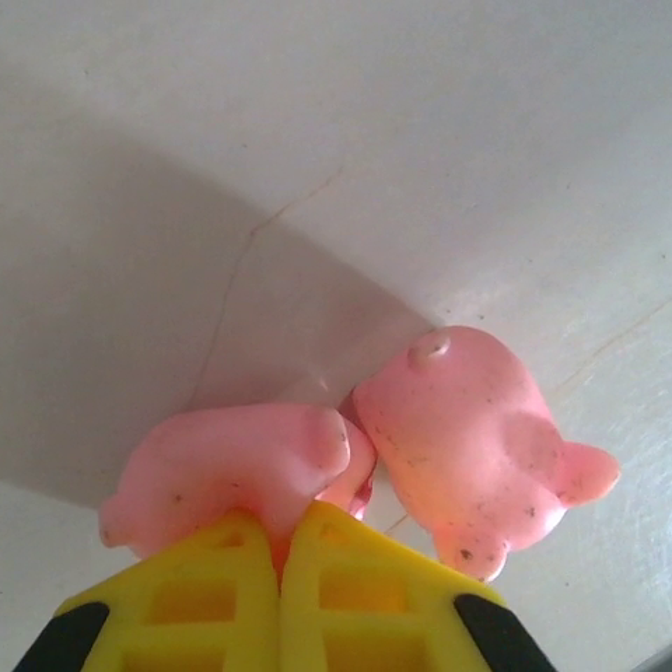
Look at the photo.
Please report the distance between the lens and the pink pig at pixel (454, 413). Roughly 0.09 m.
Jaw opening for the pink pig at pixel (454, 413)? Roughly 0.03 m.
